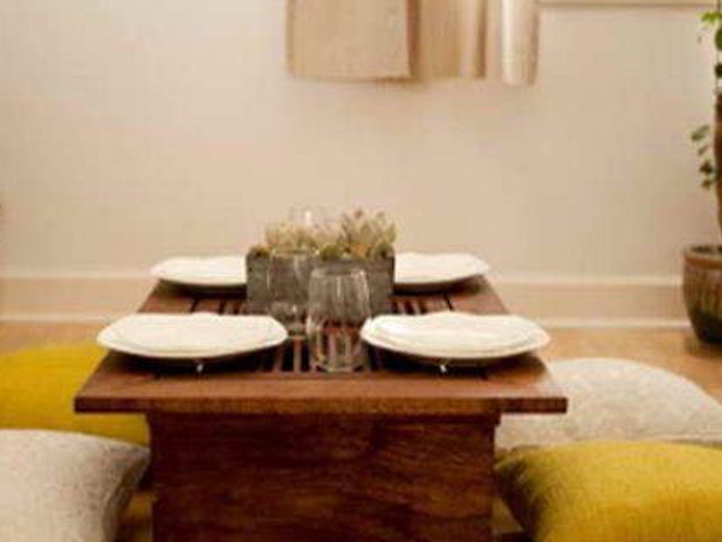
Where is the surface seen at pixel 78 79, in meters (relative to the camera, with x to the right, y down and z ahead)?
(-0.74, -0.50, 4.11)

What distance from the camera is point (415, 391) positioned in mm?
2112

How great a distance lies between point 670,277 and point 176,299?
1.92 meters

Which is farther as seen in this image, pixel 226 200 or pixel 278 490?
pixel 226 200

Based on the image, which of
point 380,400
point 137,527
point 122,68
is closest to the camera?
point 380,400

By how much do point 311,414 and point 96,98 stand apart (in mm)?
2205

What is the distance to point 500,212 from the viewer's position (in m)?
4.22

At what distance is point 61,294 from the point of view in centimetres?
419

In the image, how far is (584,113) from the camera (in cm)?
419

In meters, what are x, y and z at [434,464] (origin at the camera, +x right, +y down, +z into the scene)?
(0.10, 0.27, 2.14)

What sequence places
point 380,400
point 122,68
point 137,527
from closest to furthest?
point 380,400 → point 137,527 → point 122,68

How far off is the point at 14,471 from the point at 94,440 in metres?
0.24

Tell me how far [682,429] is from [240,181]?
1.69 m

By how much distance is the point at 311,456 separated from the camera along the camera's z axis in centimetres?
214

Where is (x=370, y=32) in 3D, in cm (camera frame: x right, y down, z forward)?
(2, -60, 398)

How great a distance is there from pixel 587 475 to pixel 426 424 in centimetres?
31

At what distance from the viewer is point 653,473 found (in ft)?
7.49

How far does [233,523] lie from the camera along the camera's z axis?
216cm

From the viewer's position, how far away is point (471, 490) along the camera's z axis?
2.15m

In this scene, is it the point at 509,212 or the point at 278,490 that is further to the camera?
the point at 509,212

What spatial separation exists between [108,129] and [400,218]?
810mm

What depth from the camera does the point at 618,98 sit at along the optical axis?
165 inches
